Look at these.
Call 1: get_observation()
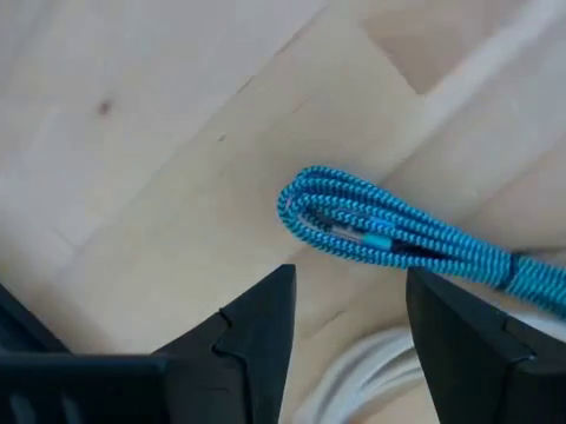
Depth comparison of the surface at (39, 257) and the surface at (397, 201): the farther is the surface at (39, 257).
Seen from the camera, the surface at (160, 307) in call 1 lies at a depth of 17.1 centimeters.
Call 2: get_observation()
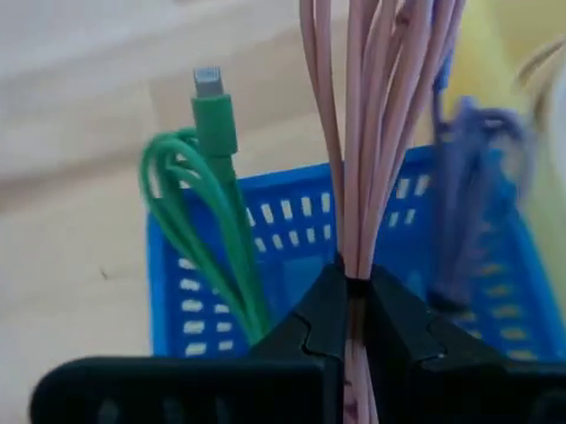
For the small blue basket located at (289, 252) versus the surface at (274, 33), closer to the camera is the small blue basket located at (289, 252).
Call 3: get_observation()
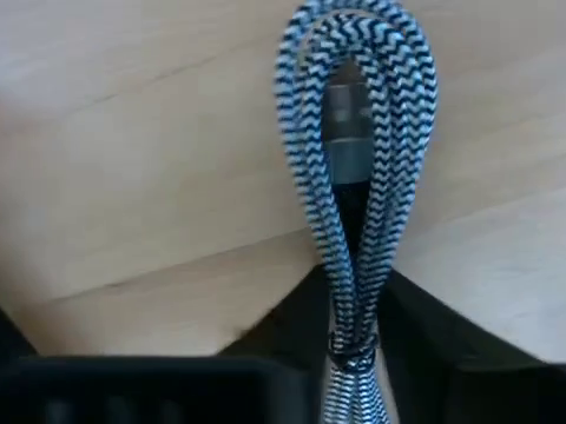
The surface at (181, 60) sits 8.9 centimeters from the camera.
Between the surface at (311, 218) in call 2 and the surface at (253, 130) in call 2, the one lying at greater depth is the surface at (253, 130) in call 2.
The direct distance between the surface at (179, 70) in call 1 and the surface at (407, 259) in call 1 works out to 11.1 centimeters.
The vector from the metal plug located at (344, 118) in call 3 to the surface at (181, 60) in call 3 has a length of 4.0 centimeters.
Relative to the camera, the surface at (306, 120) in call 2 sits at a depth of 19.4 centimeters.
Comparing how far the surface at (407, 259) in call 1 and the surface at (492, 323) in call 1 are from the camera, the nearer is the surface at (492, 323) in call 1.
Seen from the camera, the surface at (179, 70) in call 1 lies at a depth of 14.7 centimeters.
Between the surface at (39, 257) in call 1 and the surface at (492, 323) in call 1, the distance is 18.0 centimeters.
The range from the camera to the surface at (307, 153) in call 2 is 18.9 centimeters.
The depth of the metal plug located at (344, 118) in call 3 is 8.1 centimeters.
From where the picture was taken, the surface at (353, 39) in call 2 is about 8.9 centimeters away.
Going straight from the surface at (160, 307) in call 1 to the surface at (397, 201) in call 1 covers 11.1 centimeters.
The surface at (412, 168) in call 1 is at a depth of 14.1 centimeters.
